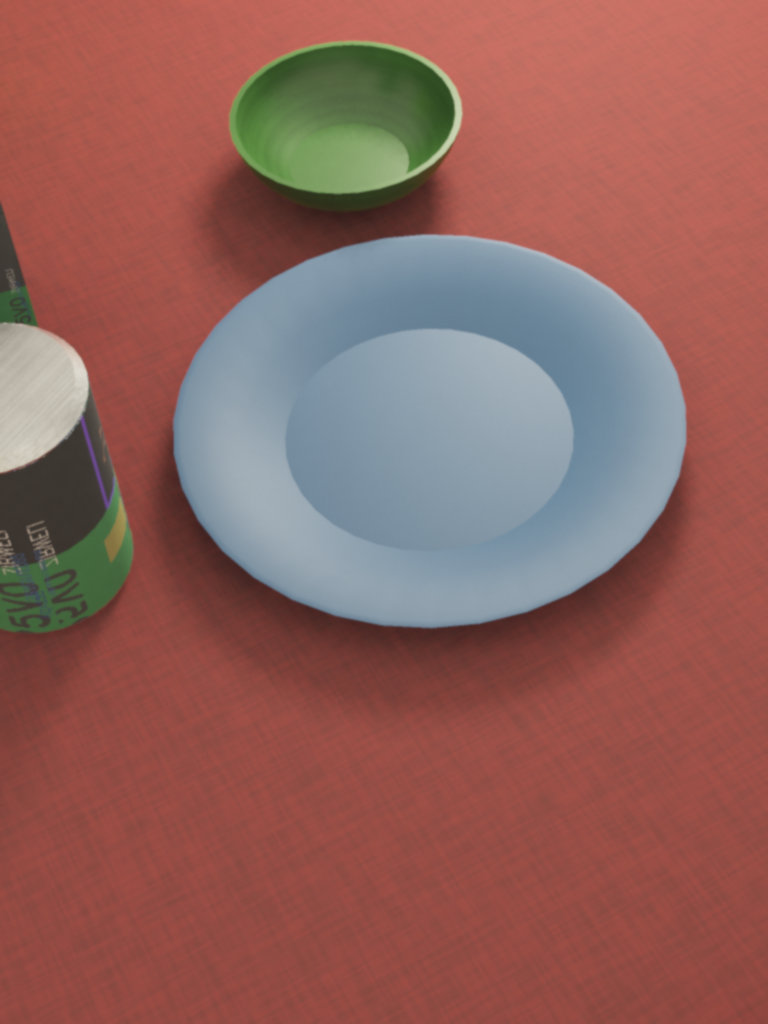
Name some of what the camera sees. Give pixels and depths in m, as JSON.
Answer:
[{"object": "bowl", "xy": [346, 124], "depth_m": 0.847}]

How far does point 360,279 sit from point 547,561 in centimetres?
17.8

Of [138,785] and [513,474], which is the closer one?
[138,785]

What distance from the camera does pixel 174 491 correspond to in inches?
28.06

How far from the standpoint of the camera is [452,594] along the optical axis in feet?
2.158

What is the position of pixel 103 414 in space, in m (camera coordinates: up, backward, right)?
(0.043, -0.741, -0.125)

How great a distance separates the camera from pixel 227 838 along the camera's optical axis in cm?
61.3

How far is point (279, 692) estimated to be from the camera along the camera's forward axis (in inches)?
25.59

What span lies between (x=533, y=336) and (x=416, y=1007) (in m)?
0.311

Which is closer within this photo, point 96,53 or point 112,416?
point 112,416

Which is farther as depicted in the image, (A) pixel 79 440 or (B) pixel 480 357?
(B) pixel 480 357

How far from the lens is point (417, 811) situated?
2.022 feet

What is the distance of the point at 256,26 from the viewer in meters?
0.905

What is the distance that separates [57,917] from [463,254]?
351mm

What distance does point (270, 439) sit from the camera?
2.361 feet

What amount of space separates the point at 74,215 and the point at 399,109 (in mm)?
172

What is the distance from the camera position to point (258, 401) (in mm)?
729

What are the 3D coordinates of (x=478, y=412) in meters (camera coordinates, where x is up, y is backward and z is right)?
(0.043, -0.727, 0.041)
